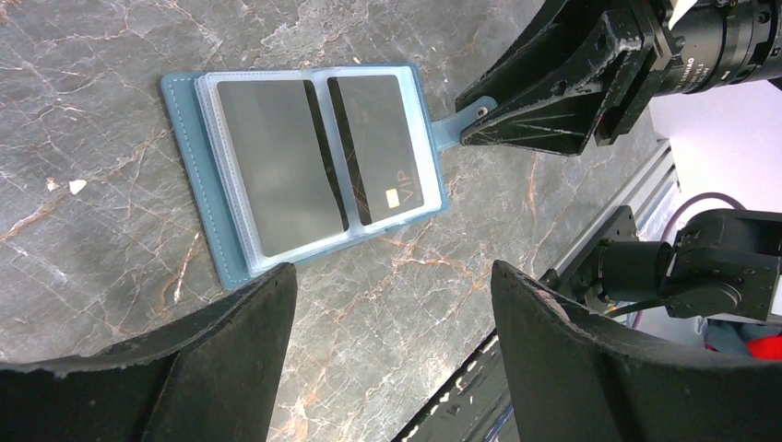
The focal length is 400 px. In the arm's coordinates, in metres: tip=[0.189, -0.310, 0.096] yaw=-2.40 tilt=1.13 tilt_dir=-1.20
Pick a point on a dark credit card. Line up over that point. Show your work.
Dark credit card: pixel (365, 96)
Spot straight below the gripper: (295, 271)
Gap right in the image ≈ 0.034 m
Gap up in the image ≈ 0.103 m
Image right, in the arm's axes = (cos(yaw), sin(yaw)) = (cos(-2.40), sin(-2.40)) = (-0.737, -0.675)
Image up, in the arm's axes = (-sin(yaw), cos(yaw)) = (0.675, -0.737)
Move = gap right × image right + gap up × image up = 0.034 × (-0.737, -0.675) + 0.103 × (0.675, -0.737) = (0.044, -0.099) m
New position = tip + move = (0.189, -0.310) + (0.044, -0.099) = (0.233, -0.409) m
Length of the move = √(0.044² + (-0.099)²) = 0.108 m
Lined up before moving (within 0.02 m)? 0.108 ≥ 0.02, so no
